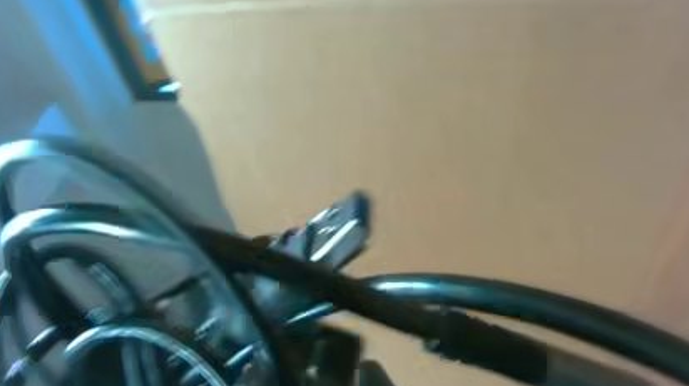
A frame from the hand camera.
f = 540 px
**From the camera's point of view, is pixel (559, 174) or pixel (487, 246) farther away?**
pixel (487, 246)

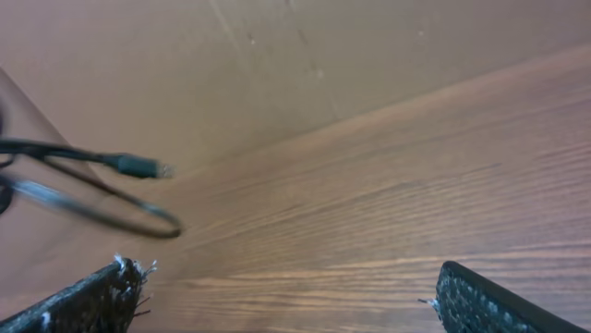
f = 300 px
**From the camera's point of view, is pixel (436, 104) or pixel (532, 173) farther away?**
pixel (436, 104)

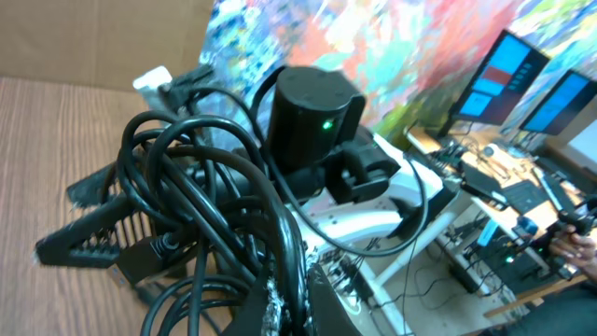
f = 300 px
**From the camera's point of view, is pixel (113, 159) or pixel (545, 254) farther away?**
pixel (545, 254)

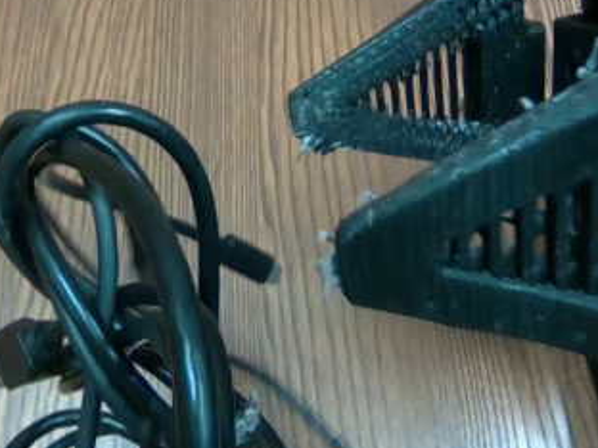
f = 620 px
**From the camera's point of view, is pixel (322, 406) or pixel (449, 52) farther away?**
pixel (322, 406)

